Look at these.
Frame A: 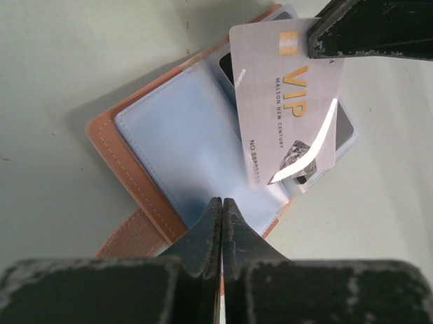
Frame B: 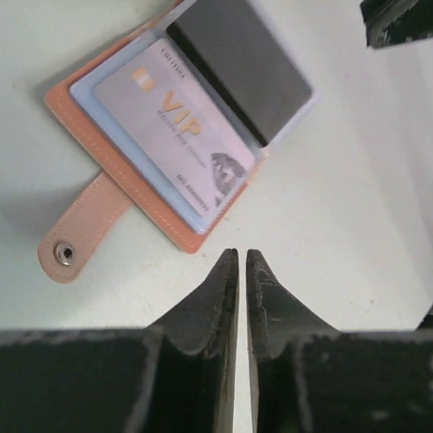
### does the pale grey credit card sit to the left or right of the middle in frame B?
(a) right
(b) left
b

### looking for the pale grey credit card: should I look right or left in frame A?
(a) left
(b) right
b

